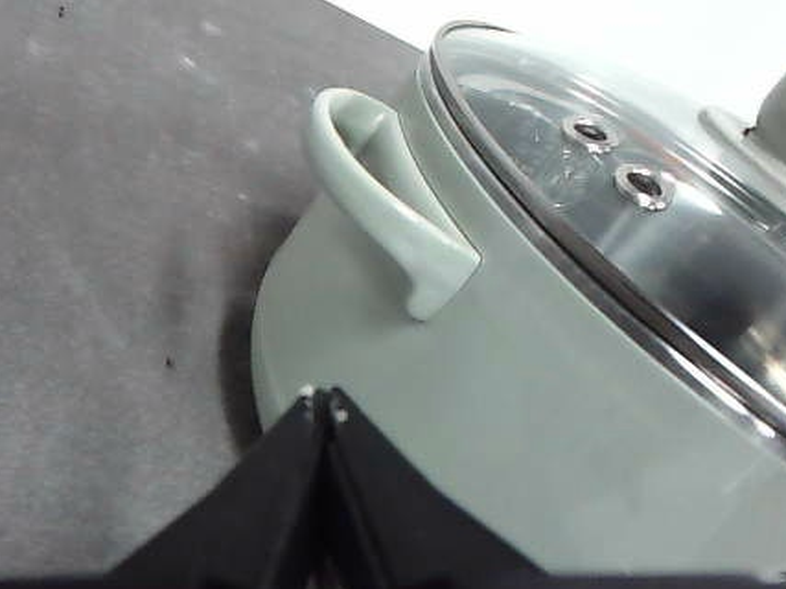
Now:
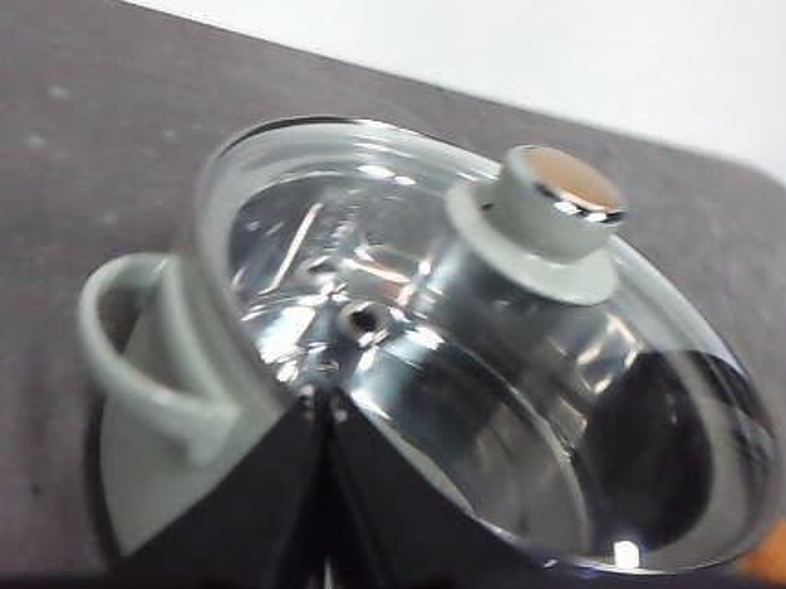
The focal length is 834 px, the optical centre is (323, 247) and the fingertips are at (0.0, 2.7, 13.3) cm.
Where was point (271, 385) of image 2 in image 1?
[531, 227]
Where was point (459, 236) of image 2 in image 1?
[726, 143]
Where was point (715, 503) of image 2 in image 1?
out of view
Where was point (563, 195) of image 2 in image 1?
out of view
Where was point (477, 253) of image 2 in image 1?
[746, 164]
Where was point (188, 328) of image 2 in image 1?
[416, 167]
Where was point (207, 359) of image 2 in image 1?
[442, 198]
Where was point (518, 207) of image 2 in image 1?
out of view
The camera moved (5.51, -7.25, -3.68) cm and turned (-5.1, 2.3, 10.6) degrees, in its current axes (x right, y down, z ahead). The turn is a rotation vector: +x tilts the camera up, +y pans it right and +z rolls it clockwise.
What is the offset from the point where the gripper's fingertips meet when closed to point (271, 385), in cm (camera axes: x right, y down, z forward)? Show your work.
Same point in image 1: (531, 227)
Lens distortion: small
Corrected for the turn = (531, 227) rotated by (5.1, -2.3, -10.6) degrees = (483, 118)
Disparity in y = 118 - 385 = -267 px
Pixels from centre = 118 - 247 = -129 px
Depth = (focal length * move down - pixels from centre * move ahead) / disparity = (834 * (-7.25) - (-129) * (-3.68)) / (-267) = (-6046.5 - 474.72) / (-267) = -6521.22 / (-267) = 24.4 cm
Right of the camera = (x - centre x) * depth / focal length = (271 - 323) * 24.4 / 834 = -1.5 cm
Down from the camera = (y - centre y) * depth / focal length = (385 - 247) * 24.4 / 834 = 4.0 cm
Offset = (right, down, depth) - fingertips = (-1.5, 4.0, 24.4) - (0.0, 2.7, 13.3) = (-1.5, 1.3, 11.1) cm
Between the fingers? no
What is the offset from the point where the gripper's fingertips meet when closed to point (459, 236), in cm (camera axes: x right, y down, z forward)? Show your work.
Same point in image 1: (726, 143)
Lens distortion: small
Corrected for the turn = (726, 143) rotated by (5.1, -2.3, -10.6) degrees = (660, 0)
Disparity in y = 0 - 236 = -236 px
Pixels from centre = 0 - 247 = -247 px
Depth = (focal length * move down - pixels from centre * move ahead) / disparity = (834 * (-7.25) - (-247) * (-3.68)) / (-236) = (-6046.5 - 908.96) / (-236) = -6955.46 / (-236) = 29.5 cm
Right of the camera = (x - centre x) * depth / focal length = (459 - 323) * 29.5 / 834 = 4.8 cm
Down from the camera = (y - centre y) * depth / focal length = (236 - 247) * 29.5 / 834 = -0.4 cm
Offset = (right, down, depth) - fingertips = (4.8, -0.4, 29.5) - (0.0, 2.7, 13.3) = (4.8, -3.1, 16.2) cm
Between the fingers? no
